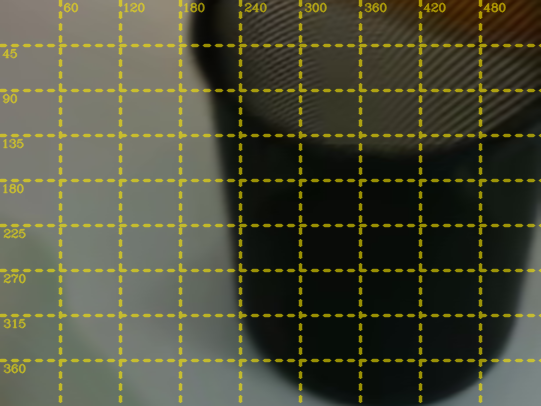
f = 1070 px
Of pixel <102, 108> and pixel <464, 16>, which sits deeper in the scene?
Pixel <102, 108>.
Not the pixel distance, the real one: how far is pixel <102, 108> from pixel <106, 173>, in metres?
0.030 meters.
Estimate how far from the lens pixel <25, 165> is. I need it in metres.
0.345 meters.
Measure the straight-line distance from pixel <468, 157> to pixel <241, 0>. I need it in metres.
0.074 meters.
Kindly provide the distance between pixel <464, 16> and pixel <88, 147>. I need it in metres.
0.140 meters.
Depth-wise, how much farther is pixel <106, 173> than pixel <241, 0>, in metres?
0.091 meters.
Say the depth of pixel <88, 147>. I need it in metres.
0.349 meters.
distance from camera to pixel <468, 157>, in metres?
0.206 meters.
